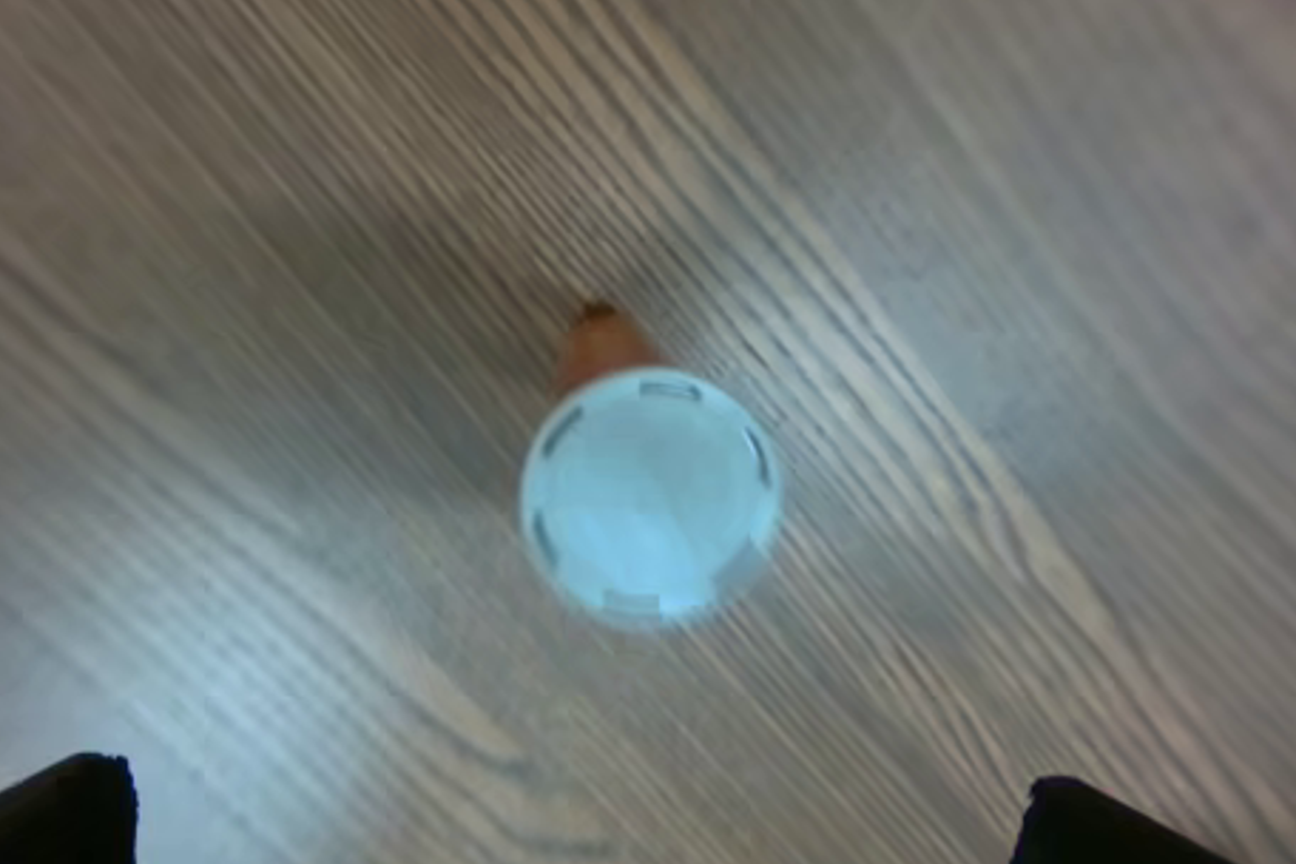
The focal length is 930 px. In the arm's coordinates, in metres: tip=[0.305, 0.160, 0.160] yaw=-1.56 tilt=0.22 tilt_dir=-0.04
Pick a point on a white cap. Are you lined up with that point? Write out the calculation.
White cap: pixel (655, 476)
Spot straight below the gripper: (562, 465)
Gap right in the image ≈ 0.011 m
Gap up in the image ≈ 0.028 m
Image right, in the arm's axes = (cos(yaw), sin(yaw)) = (cos(-1.56), sin(-1.56)) = (0.011, -1.000)
Image up, in the arm's axes = (-sin(yaw), cos(yaw)) = (1.000, 0.011)
Move = gap right × image right + gap up × image up = 0.011 × (0.011, -1.000) + 0.028 × (1.000, 0.011) = (0.028, -0.011) m
New position = tip + move = (0.305, 0.160) + (0.028, -0.011) = (0.333, 0.149) m
Length of the move = √(0.028² + (-0.011)²) = 0.030 m
Lined up (within 0.02 m)? 0.030 ≥ 0.02, so no
